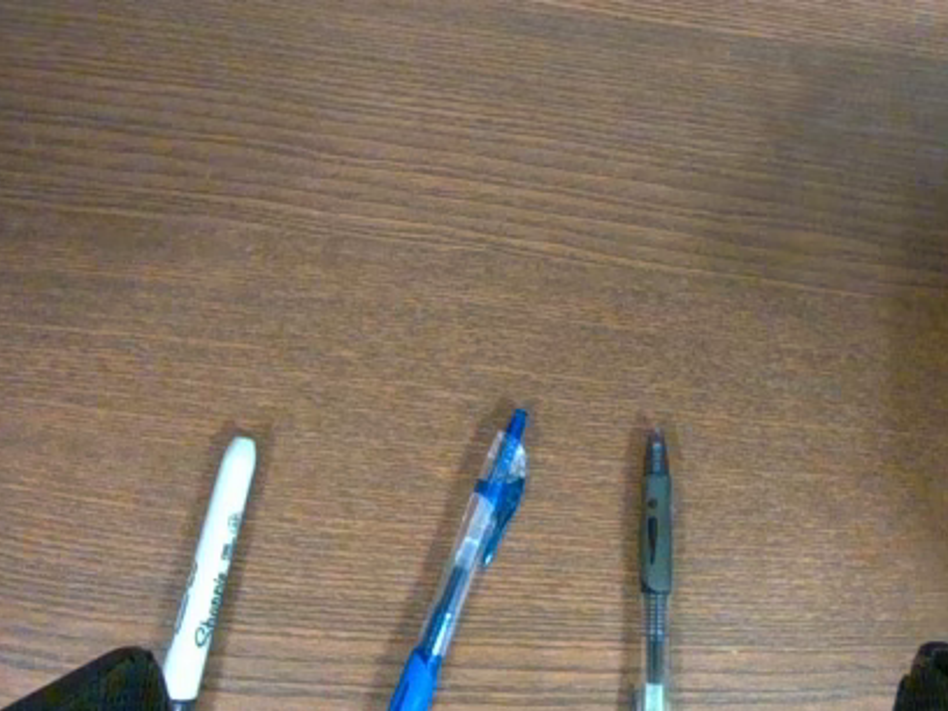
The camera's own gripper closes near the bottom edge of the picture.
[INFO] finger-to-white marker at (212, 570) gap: 7.4 inches.
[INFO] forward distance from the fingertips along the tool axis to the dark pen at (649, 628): 5.3 inches.
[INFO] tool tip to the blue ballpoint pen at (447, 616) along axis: 5.0 inches.
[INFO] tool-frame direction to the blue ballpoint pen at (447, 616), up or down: Down.
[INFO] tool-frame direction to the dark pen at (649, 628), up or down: Down.
